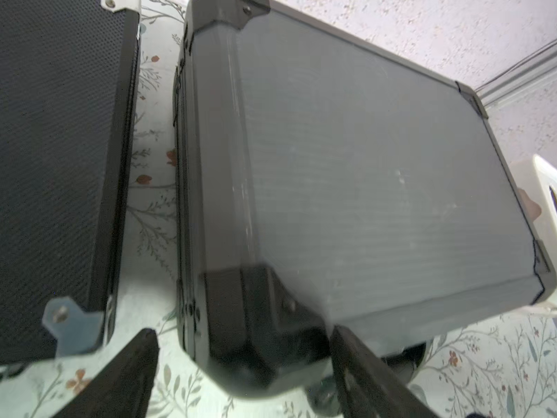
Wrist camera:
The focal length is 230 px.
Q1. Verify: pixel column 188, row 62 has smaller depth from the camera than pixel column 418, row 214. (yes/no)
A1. yes

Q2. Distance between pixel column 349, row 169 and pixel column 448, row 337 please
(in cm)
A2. roughly 24.9 centimeters

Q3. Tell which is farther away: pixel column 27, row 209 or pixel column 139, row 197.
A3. The farther one is pixel column 139, row 197.

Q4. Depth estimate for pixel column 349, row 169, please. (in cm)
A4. Close to 13.2 centimeters.

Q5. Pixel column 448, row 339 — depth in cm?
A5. Pixel column 448, row 339 sits about 27.4 centimeters away.

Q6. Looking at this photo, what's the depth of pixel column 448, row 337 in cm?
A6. 27.5 centimeters.

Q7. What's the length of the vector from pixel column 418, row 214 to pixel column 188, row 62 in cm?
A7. About 15.4 centimeters apart.

